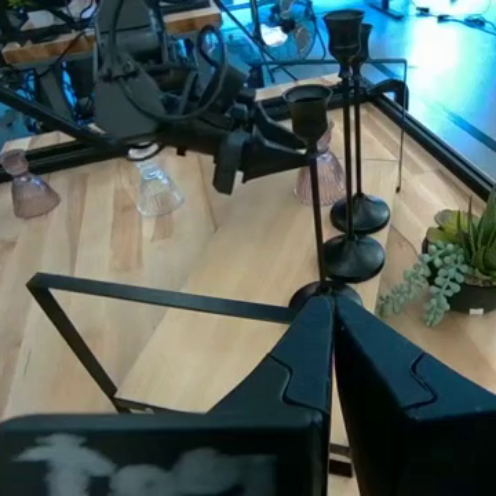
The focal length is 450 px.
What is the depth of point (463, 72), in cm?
315.9
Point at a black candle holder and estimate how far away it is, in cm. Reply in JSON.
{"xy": [306, 97], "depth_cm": 36.4}
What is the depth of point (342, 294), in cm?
42.0
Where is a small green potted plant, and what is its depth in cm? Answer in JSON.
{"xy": [487, 250], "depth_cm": 39.4}
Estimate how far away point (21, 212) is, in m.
0.68
